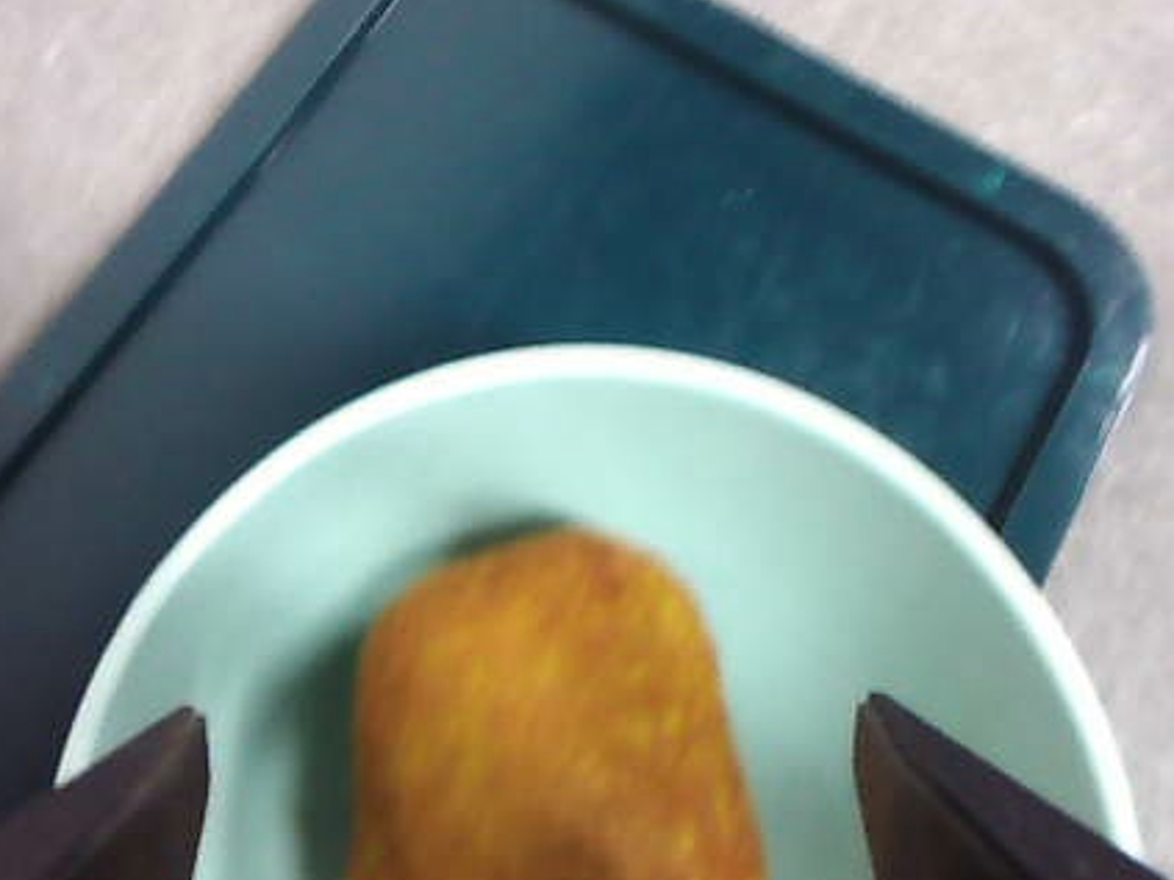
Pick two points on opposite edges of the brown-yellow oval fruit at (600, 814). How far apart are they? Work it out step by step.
Physical size ≈ 5.0 cm
Edge pixels: (356, 814), (753, 814)
Size in pixels = 753 - 356 = 397 px
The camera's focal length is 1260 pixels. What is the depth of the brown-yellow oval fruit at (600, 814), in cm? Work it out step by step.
Distance = focal length × physical size / size in pixels = 1260 × 5.0 / 397 = 15.9 cm
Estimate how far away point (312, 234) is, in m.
0.228
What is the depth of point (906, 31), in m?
0.256
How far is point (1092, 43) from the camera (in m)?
0.258
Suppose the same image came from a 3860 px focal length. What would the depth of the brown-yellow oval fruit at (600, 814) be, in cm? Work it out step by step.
Distance = focal length × physical size / size in pixels = 3860 × 5.0 / 397 = 48.6 cm
